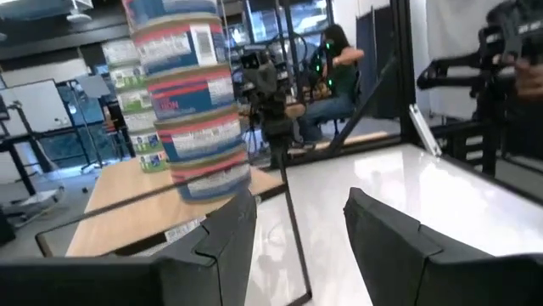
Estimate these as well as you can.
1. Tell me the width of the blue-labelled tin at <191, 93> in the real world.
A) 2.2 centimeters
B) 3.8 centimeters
B)
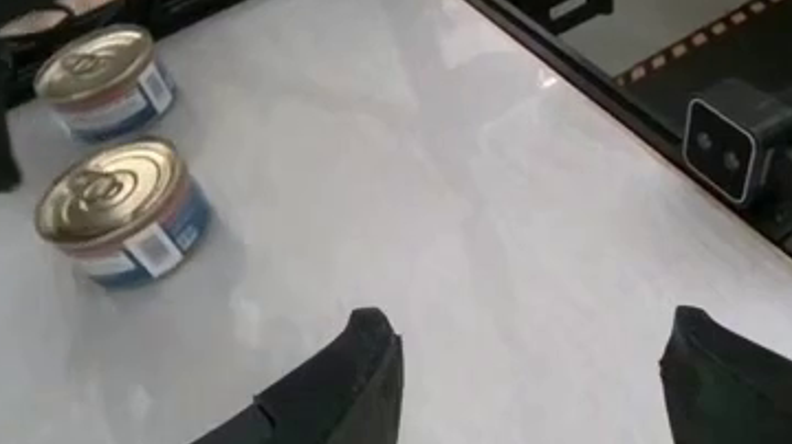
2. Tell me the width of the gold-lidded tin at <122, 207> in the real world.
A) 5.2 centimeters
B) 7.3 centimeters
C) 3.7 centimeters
B)
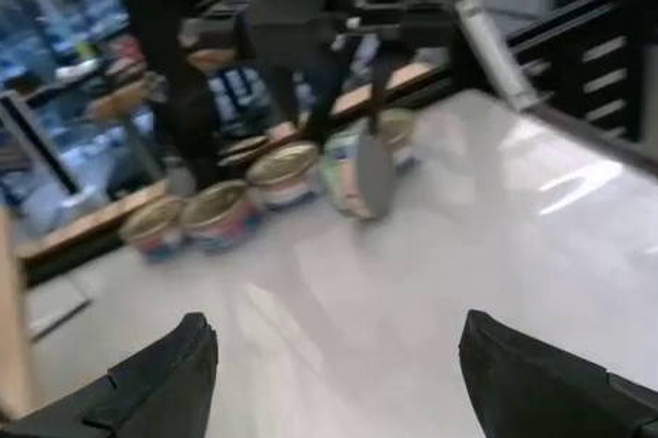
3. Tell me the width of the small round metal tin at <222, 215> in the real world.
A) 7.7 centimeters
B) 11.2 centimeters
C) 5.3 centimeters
A)
